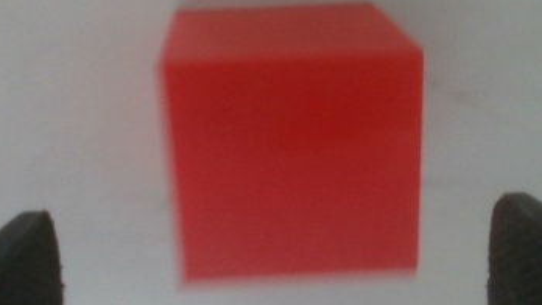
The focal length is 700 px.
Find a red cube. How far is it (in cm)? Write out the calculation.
Location: (293, 80)
Endpoints: (170, 146), (421, 136)
Apparent size = √((421 - 170)² + (146 - 136)²) = 251 px
Physical size ≈ 5.1 cm
Distance from the camera = focal length × physical size / apparent size = 700 × 5.1 / 251 = 14.2 cm
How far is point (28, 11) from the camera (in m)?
0.17
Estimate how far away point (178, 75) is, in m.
0.13
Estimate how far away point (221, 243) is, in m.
0.14
